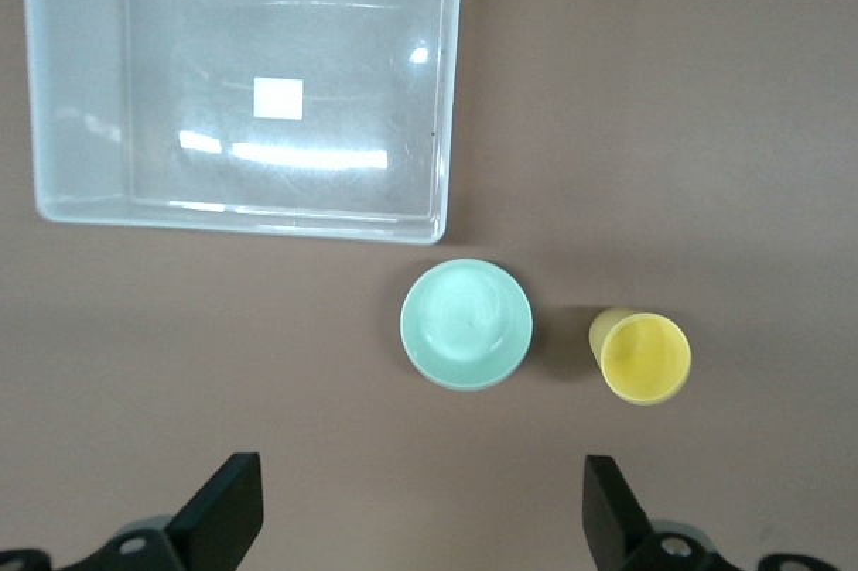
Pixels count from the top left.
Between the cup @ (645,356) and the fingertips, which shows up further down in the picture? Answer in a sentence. The fingertips are further down in the picture.
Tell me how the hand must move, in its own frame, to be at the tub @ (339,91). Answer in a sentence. To land the fingertips on the tub @ (339,91), translate the gripper 3.9 in left, 8.1 in up and 14.3 in forward.
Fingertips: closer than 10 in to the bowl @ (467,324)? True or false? False
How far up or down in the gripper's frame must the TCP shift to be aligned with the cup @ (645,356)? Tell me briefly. Move 1.6 in down.
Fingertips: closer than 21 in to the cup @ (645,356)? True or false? True
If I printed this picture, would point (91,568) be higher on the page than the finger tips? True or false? False.
